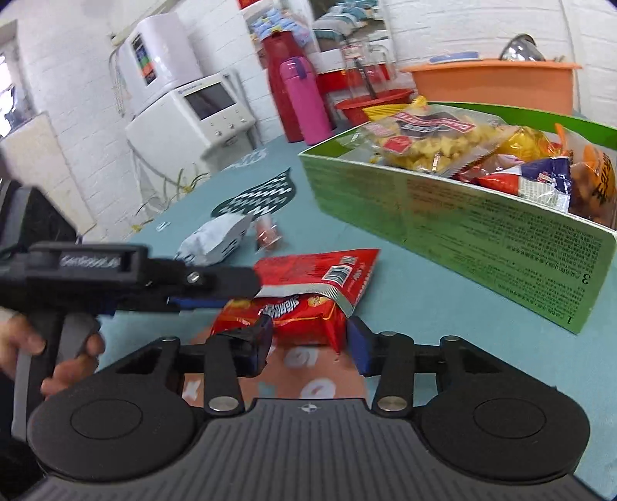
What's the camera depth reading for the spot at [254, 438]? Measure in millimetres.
roughly 45 mm
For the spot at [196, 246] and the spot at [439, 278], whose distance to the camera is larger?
the spot at [196, 246]
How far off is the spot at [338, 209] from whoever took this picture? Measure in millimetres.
roughly 275 mm
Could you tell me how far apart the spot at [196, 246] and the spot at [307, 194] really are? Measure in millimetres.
roughly 159 mm
